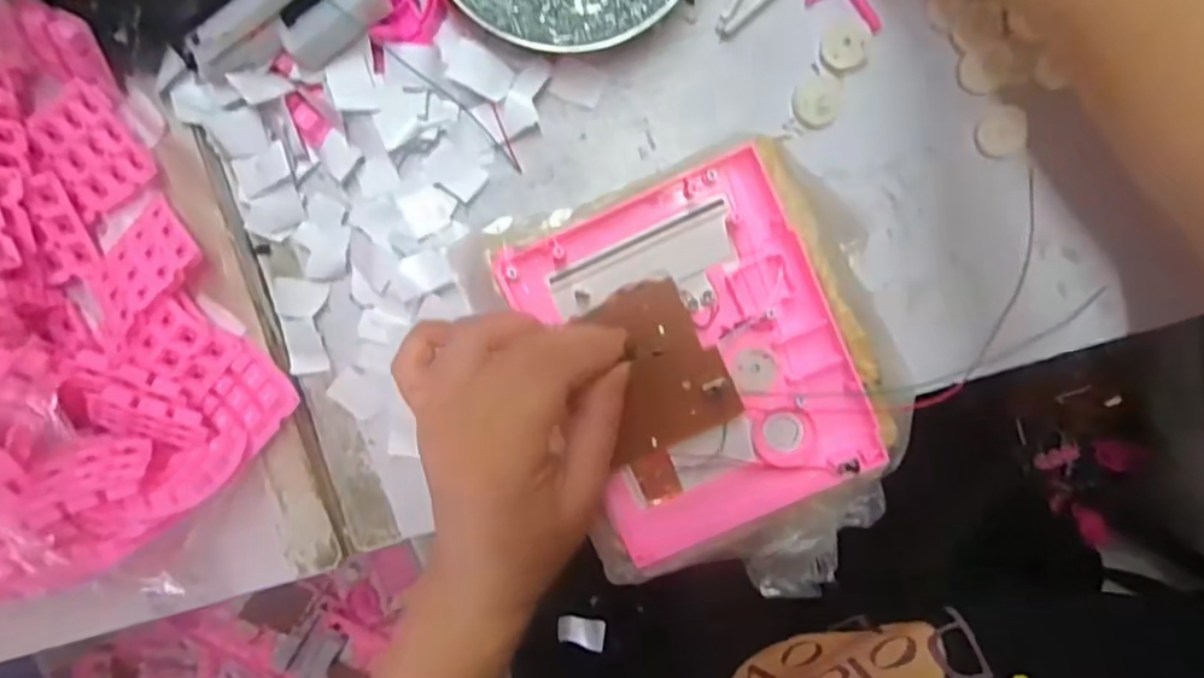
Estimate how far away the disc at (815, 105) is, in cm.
35.0
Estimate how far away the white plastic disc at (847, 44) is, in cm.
34.6
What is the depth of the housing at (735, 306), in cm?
33.5
